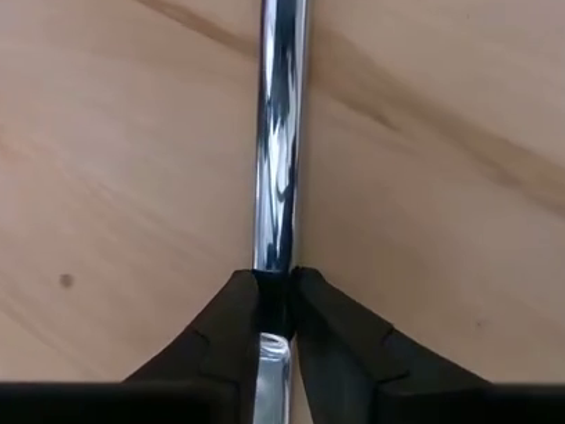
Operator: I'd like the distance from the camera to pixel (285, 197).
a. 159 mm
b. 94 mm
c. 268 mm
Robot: b.
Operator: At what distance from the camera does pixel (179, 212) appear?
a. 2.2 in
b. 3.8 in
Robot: b.
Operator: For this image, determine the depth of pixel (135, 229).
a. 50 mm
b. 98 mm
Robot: b.
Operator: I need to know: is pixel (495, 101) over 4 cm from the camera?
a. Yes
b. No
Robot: a.
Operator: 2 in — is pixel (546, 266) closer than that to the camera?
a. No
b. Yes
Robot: a.
